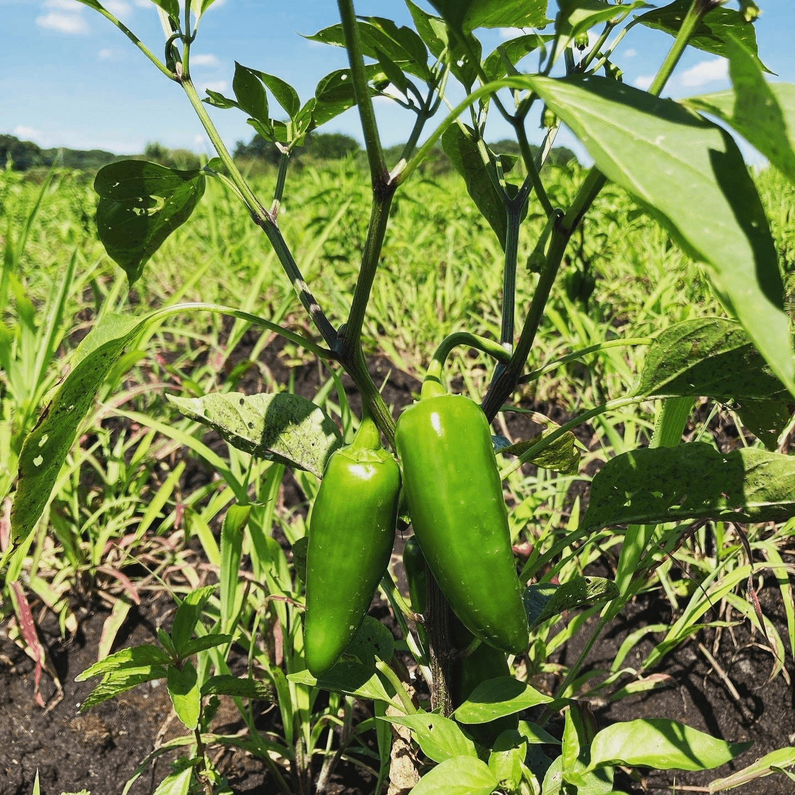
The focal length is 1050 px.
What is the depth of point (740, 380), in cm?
32.5
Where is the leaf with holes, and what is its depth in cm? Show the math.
Location: (269, 425)
Opposite edges: (169, 398), (341, 446)
Size in pixels = sqrt((341 - 169)^2 + (446 - 398)^2) = 179 px
Actual size ≈ 6.5 cm
Distance = focal length * actual size / size in pixels = 1050 * 6.5 / 179 = 38.1 cm
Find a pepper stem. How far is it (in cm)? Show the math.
Location: (444, 351)
Opposite edges: (422, 381), (492, 339)
Size in pixels = sqrt((492 - 422)^2 + (381 - 339)^2) = 82 px
Actual size ≈ 2.6 cm
Distance = focal length * actual size / size in pixels = 1050 * 2.6 / 82 = 33.3 cm
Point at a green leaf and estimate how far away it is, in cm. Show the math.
Location: (80, 399)
Opposite edges: (6, 552), (211, 303)
Size in pixels = sqrt((211 - 6)^2 + (552 - 303)^2) = 323 px
Actual size ≈ 10.0 cm
Distance = focal length * actual size / size in pixels = 1050 * 10.0 / 323 = 32.5 cm
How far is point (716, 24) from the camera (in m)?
0.319
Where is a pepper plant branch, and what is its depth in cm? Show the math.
Location: (263, 220)
Opposite edges: (184, 79), (332, 344)
Size in pixels = sqrt((332 - 184)^2 + (344 - 79)^2) = 304 px
Actual size ≈ 9.8 cm
Distance = focal length * actual size / size in pixels = 1050 * 9.8 / 304 = 33.8 cm
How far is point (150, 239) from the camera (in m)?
0.382
